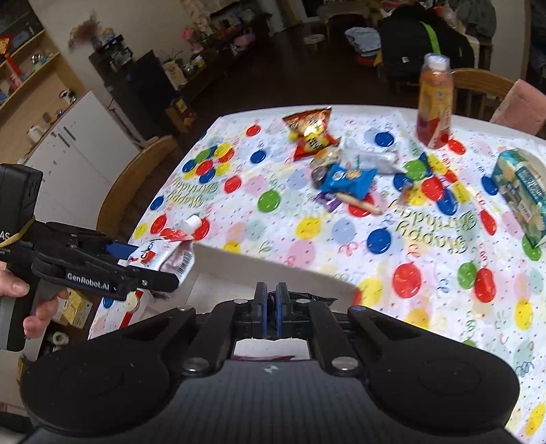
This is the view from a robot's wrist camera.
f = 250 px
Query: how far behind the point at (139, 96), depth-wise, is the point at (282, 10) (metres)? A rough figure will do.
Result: Approximately 1.5 m.
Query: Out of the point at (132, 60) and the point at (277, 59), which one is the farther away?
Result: The point at (277, 59).
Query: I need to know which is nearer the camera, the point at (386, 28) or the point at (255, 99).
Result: The point at (386, 28).
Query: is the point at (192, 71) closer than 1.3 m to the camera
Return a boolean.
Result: False
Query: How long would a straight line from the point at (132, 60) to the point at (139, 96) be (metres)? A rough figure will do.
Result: Approximately 0.5 m.
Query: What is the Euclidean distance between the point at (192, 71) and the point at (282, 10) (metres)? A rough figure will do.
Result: Approximately 2.5 m.
